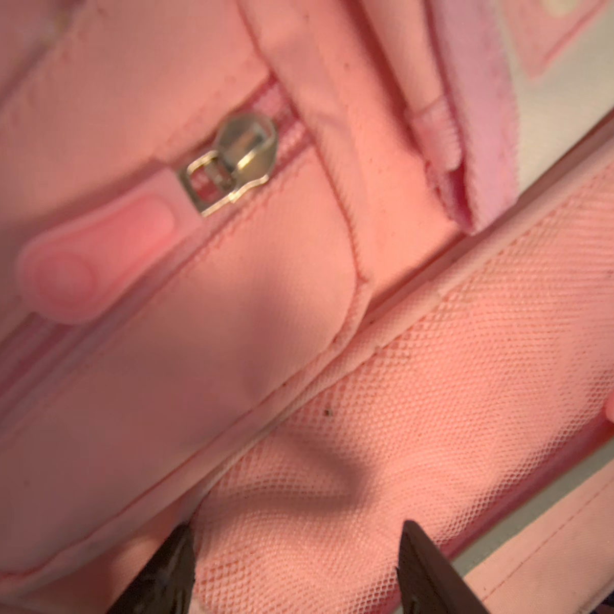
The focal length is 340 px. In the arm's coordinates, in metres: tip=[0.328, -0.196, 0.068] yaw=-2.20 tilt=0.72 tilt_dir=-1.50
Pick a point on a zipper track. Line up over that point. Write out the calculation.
Zipper track: pixel (44, 348)
Spot straight below the gripper: (285, 505)
Error right in the picture ≈ -0.056 m
Error up in the picture ≈ 0.047 m
Picture right, in the arm's axes = (cos(yaw), sin(yaw)) = (cos(-2.20), sin(-2.20)) = (-0.589, -0.808)
Picture up, in the arm's axes = (-sin(yaw), cos(yaw)) = (0.808, -0.589)
Move = error right * picture right + error up * picture up = -0.056 * (-0.589, -0.808) + 0.047 * (0.808, -0.589) = (0.071, 0.018) m
Target = tip + move = (0.328, -0.196) + (0.071, 0.018) = (0.399, -0.178) m
Distance to move = sqrt(0.071^2 + 0.018^2) = 0.073 m
Lined up already (within 0.02 m)? 0.073 >= 0.02, so no
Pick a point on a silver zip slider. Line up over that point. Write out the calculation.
Silver zip slider: pixel (235, 165)
Spot straight below the gripper: (285, 505)
Error right in the picture ≈ -0.027 m
Error up in the picture ≈ 0.078 m
Picture right, in the arm's axes = (cos(yaw), sin(yaw)) = (cos(-2.20), sin(-2.20)) = (-0.589, -0.808)
Picture up, in the arm's axes = (-sin(yaw), cos(yaw)) = (0.808, -0.589)
Move = error right * picture right + error up * picture up = -0.027 * (-0.589, -0.808) + 0.078 * (0.808, -0.589) = (0.079, -0.024) m
Target = tip + move = (0.328, -0.196) + (0.079, -0.024) = (0.407, -0.220) m
Distance to move = sqrt(0.079^2 + (-0.024)^2) = 0.083 m
Lined up already (within 0.02 m)? 0.083 >= 0.02, so no
